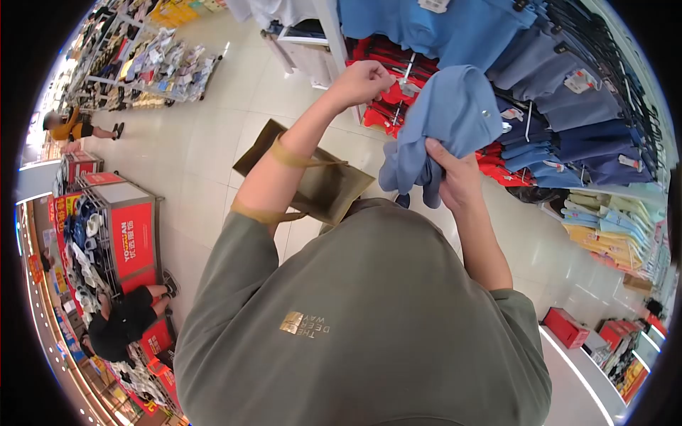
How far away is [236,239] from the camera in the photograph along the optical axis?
9.37 inches

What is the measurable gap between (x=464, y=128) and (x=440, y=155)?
52 mm

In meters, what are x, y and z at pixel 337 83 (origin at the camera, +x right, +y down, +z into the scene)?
(-0.023, -0.208, 0.290)

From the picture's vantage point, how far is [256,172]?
28.7 cm

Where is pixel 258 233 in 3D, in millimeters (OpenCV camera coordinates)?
(-122, 20, 264)

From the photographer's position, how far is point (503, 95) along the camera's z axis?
457mm

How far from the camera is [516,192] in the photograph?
1.25 metres

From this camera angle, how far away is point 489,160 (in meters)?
0.92

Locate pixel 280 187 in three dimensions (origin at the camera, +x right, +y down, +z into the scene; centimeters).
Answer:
(-10.6, -4.6, 31.0)

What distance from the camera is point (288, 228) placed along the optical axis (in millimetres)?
1521

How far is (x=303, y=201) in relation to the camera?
2.288ft

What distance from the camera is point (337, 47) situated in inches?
16.60

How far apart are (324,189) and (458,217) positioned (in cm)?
49.2

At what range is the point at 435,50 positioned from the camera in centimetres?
35.8
